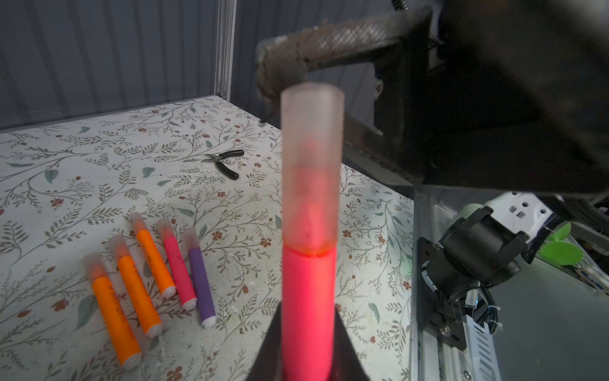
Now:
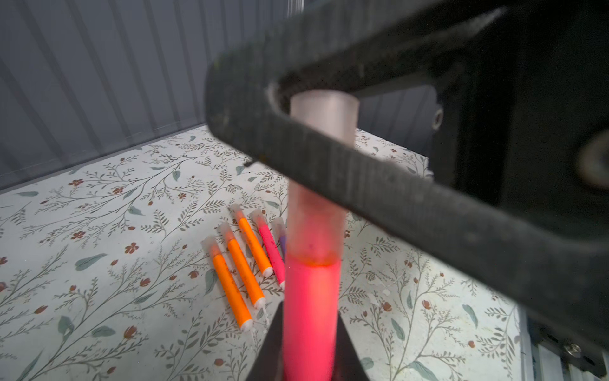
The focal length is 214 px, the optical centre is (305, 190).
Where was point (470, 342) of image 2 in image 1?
[372, 338]
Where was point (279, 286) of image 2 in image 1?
[182, 307]
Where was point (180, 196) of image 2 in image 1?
[53, 203]
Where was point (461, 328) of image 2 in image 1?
[366, 326]
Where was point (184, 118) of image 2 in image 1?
[75, 103]
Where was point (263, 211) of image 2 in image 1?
[172, 221]
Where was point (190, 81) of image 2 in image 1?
[84, 59]
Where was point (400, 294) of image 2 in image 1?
hidden
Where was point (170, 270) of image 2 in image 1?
[20, 304]
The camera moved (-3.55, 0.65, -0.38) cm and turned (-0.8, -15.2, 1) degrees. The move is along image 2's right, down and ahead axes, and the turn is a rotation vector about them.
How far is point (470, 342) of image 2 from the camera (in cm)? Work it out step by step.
Match in image 1: (372, 338)
Lens distortion: small, but non-square pixels can throw off triangulation
Depth by eye ≈ 26.1 cm
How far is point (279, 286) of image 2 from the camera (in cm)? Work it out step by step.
Match in image 1: (182, 307)
Lens distortion: small, but non-square pixels can throw off triangulation
Depth by eye ≈ 28.4 cm
